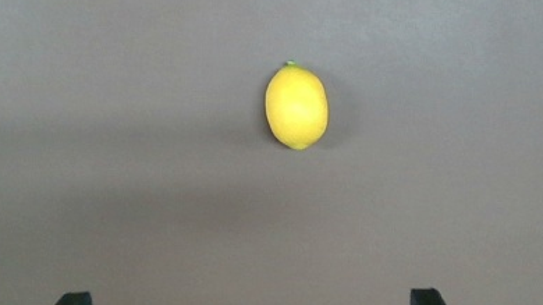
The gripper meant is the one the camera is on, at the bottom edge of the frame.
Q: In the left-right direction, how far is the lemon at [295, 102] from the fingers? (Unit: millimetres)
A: Just about 21 millimetres to the right.
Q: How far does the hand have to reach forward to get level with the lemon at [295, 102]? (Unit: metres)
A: Approximately 0.381 metres.
